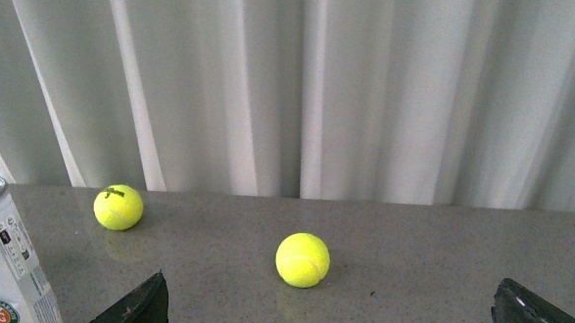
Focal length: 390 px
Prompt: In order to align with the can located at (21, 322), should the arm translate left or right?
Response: left

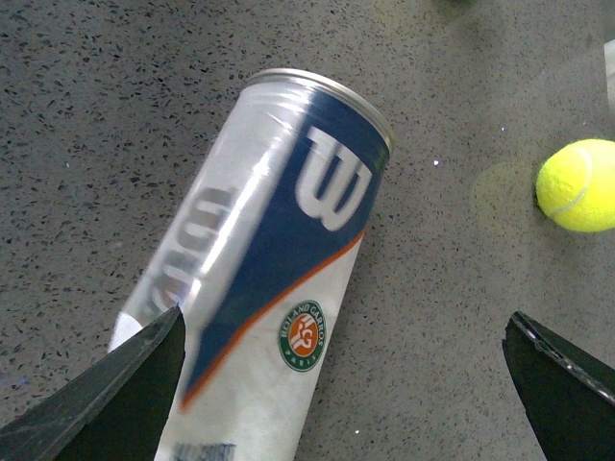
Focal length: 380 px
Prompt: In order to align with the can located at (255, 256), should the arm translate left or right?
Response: left

